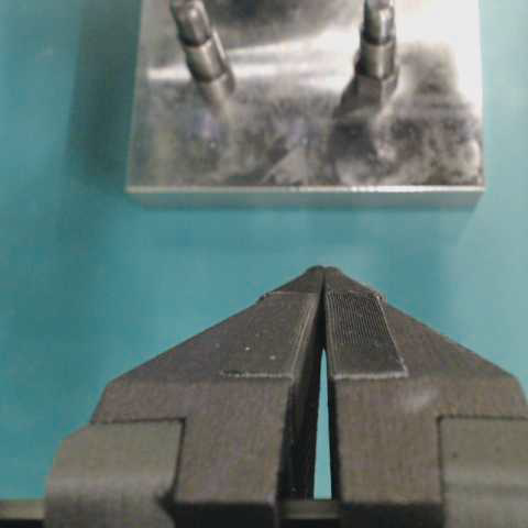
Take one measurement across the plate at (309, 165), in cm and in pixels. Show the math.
Actual size: about 15.1 cm
Edges: (133, 102), (481, 102)
Size in the image = 481 - 133 = 348 px
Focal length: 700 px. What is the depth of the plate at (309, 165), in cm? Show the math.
Distance from the camera = focal length * actual size / size in the image = 700 * 15.1 / 348 = 30.4 cm
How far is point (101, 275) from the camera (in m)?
0.311
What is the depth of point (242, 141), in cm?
29.9
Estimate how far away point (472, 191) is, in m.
0.292
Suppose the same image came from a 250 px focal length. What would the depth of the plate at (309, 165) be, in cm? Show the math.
Distance from the camera = focal length * actual size / size in the image = 250 * 15.1 / 348 = 10.8 cm
